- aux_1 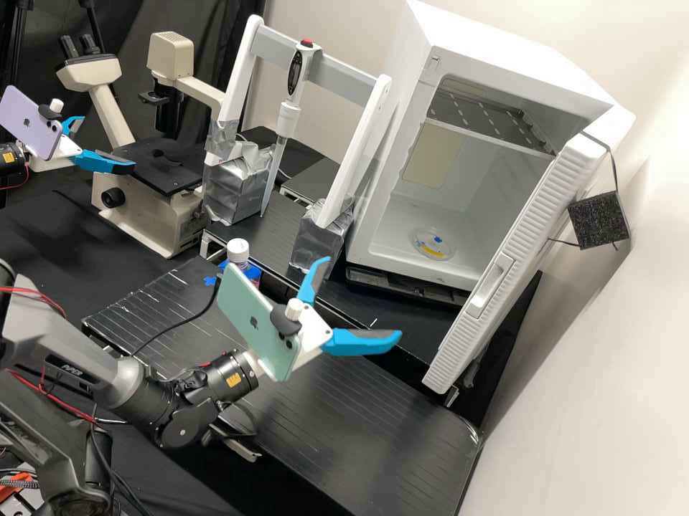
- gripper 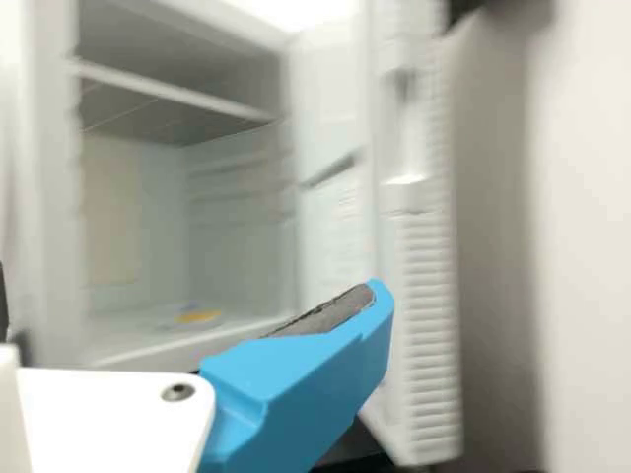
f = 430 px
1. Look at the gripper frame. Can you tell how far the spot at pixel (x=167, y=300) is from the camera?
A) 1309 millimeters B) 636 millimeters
B)
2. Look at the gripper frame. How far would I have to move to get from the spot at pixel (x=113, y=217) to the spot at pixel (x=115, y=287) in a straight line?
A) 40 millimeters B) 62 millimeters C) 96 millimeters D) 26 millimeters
C)
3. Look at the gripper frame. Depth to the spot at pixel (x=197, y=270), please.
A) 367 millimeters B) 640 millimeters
B)
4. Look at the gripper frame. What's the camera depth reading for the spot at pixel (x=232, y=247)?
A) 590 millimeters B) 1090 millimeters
A)
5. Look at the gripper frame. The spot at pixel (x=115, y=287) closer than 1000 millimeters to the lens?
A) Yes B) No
A)
